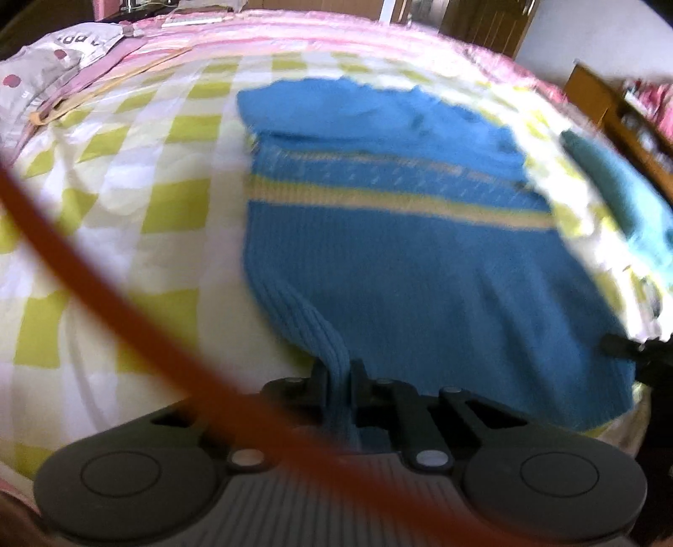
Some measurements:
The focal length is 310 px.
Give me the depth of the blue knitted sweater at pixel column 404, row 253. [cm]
22.9cm, roughly.
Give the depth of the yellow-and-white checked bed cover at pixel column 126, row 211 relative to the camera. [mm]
212mm or so.
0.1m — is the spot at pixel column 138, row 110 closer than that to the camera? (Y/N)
N
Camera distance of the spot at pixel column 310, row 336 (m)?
I'd say 0.169m.
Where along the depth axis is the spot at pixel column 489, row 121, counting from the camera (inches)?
The depth is 15.3in.
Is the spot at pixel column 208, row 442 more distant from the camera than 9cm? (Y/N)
N
